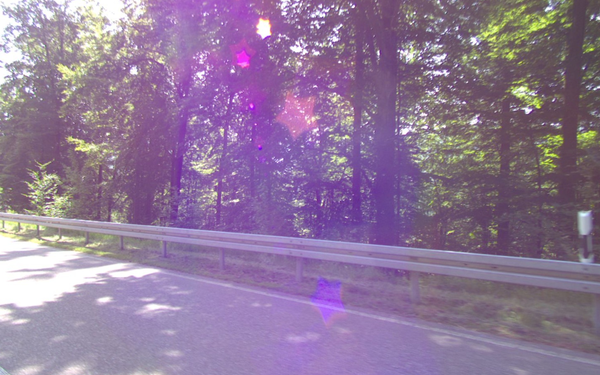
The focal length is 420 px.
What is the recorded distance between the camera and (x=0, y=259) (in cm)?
922

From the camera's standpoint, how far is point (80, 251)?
1067cm

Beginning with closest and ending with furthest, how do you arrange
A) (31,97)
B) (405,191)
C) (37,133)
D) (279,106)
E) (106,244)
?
(106,244), (279,106), (405,191), (37,133), (31,97)

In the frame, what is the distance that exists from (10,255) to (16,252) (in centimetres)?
87

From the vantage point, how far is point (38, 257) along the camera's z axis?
9624 mm

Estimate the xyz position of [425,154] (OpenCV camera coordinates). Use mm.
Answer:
(7023, -1813, 24136)

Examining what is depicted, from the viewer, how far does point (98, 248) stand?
35.9 feet

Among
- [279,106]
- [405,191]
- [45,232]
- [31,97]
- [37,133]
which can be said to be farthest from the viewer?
[31,97]

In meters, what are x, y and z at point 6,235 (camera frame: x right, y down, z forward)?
(-10.76, 1.73, 14.50)

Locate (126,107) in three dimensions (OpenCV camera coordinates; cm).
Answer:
(-1195, -534, 2781)

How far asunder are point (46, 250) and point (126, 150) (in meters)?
19.0

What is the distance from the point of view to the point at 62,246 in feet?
37.7

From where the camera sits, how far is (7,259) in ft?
29.9

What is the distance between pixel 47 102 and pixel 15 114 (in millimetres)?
3996

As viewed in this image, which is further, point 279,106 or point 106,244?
point 279,106

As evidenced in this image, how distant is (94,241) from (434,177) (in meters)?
12.3

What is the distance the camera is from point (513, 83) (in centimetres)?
1638

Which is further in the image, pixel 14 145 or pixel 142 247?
pixel 14 145

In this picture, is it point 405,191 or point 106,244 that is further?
point 405,191

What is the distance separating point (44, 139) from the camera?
49063 millimetres

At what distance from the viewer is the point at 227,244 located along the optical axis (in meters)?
7.98

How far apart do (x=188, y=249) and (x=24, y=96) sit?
162 feet

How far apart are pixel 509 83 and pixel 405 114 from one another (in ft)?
24.3
